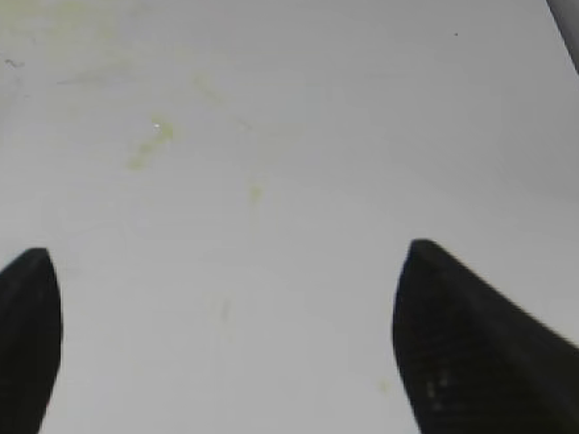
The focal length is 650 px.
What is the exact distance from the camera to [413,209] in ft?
1.294

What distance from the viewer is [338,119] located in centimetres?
42.7

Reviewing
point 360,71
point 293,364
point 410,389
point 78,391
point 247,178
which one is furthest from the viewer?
point 360,71

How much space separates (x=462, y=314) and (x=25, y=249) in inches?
11.57

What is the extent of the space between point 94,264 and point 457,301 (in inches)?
10.80

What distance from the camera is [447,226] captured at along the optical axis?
1.284 feet

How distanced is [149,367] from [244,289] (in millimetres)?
63

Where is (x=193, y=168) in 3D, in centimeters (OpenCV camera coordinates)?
(-5.8, -2.9, 38.7)

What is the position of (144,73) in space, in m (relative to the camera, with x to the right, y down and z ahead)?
(-0.098, -0.097, 0.426)

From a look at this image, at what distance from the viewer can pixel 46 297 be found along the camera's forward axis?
10.9cm

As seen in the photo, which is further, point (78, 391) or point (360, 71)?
point (360, 71)

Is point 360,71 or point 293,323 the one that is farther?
point 360,71

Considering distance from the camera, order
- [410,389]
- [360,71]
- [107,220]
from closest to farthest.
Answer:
1. [410,389]
2. [107,220]
3. [360,71]

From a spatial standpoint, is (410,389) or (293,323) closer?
(410,389)

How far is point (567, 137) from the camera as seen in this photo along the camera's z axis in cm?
44.5

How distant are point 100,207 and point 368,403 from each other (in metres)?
0.176

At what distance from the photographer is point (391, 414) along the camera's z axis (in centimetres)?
32.5

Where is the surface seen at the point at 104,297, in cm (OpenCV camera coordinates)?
(-9.5, 4.2, 33.3)

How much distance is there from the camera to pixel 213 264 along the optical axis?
1.160 feet

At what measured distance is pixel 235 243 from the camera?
363mm

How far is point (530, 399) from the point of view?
0.080 meters

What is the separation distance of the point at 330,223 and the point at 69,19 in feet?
0.789

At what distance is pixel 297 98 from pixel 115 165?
13.1 centimetres
